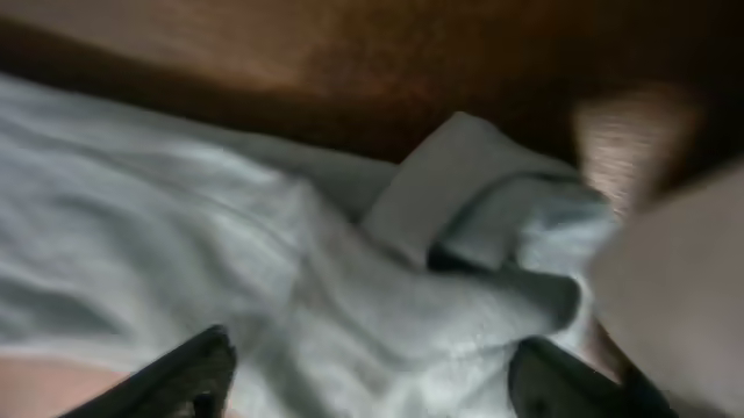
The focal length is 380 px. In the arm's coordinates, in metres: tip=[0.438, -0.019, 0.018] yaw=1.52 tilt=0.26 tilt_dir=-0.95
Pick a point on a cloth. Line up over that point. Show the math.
Cloth: at (169, 238)
Going straight down, the gripper lands at: (375, 315)
Gap right in the picture ~ -0.073 m
Gap up in the picture ~ 0.003 m
Picture right, in the arm's axes = (cos(yaw), sin(yaw)) = (cos(1.52), sin(1.52)) = (0.051, 0.999)
Picture up, in the arm's axes = (-sin(yaw), cos(yaw)) = (-0.999, 0.051)
Move = gap right * picture right + gap up * picture up = -0.073 * (0.051, 0.999) + 0.003 * (-0.999, 0.051) = (-0.007, -0.073) m
New position = tip + move = (0.438, -0.019) + (-0.007, -0.073) = (0.431, -0.092) m
Distance to move = sqrt((-0.007)**2 + (-0.073)**2) = 0.073 m
Lined up to begin with (within 0.02 m)? 0.073 >= 0.02, so no
